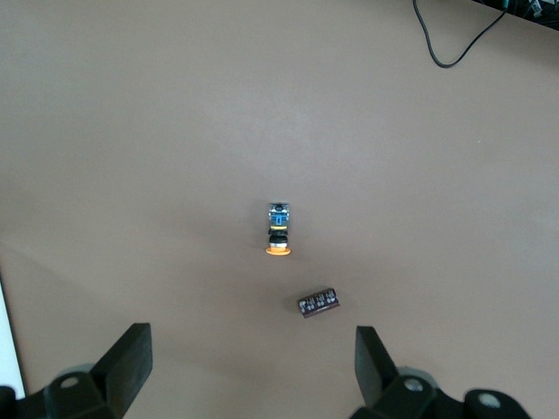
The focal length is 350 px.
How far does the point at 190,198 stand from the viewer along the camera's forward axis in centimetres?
56.7

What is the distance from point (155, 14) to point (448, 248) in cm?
59.6

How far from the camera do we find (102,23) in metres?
0.544

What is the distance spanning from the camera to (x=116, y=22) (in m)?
0.543

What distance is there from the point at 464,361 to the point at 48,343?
702mm

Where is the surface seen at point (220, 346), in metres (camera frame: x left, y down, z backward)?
(0.100, 0.230, -0.588)

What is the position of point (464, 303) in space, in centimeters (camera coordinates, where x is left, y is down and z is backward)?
(-30.5, 15.5, -57.7)

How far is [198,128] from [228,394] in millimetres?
447

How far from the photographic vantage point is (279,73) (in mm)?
548

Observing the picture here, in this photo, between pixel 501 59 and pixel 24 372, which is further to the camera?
pixel 24 372

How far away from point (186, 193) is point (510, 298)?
0.559 metres

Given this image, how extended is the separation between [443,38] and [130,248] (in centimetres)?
60.1

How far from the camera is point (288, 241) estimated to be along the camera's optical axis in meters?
0.571

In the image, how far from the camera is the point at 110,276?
579 mm

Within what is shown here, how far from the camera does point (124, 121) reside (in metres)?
0.557

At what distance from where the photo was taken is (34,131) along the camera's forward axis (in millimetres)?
559

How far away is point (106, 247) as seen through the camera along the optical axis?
1.886ft

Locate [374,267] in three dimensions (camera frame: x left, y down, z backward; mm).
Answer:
(-155, 94, -574)

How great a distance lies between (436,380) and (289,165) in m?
0.438

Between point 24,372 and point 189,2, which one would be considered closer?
point 189,2

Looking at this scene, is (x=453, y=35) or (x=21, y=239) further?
(x=21, y=239)
